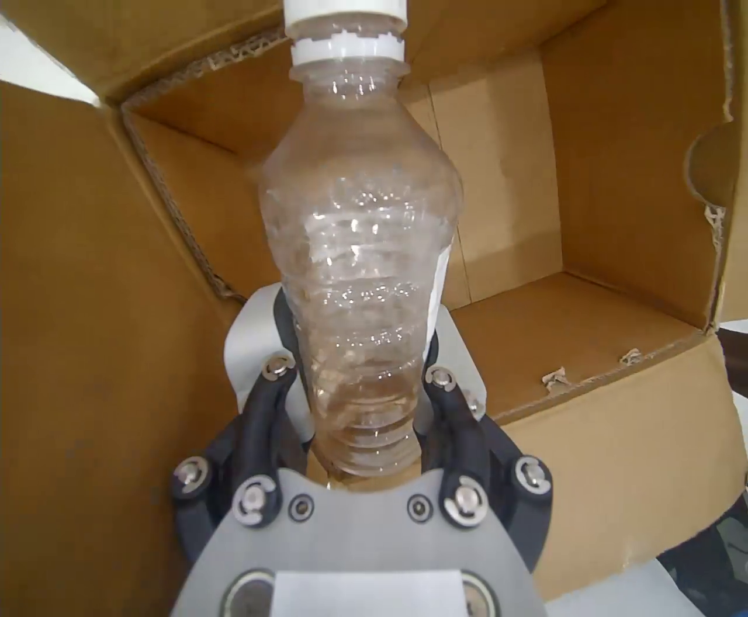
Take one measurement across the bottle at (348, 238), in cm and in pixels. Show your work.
True size ≈ 5.7 cm
Edges: (268, 238), (452, 238)
Size in the image = 452 − 268 = 184 px
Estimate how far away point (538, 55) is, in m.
0.240
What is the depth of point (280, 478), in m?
0.063
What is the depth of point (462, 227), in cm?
29.1
